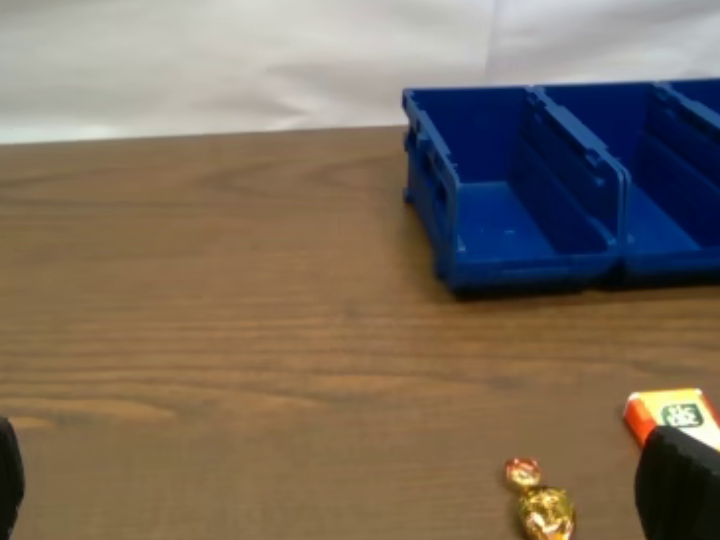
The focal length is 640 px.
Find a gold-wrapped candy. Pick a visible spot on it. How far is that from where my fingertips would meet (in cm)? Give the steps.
Where the fingertips would meet: at (317, 464), depth ≈ 9.6 cm
Gold-wrapped candy: at (547, 511), depth ≈ 25.7 cm
Forward = object depth − fingertip depth = 25.7 − 9.6 = 16.1 cm
Right of the fingertips ≈ 9.4 cm
Down from the fingertips ≈ 7.9 cm
Straight-line distance = √(forward² + right² + down²) = √(16.1² + 9.4² + 7.9²) = 20.2 cm
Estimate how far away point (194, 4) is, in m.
0.551
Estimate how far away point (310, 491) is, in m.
0.283
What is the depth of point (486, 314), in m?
0.381
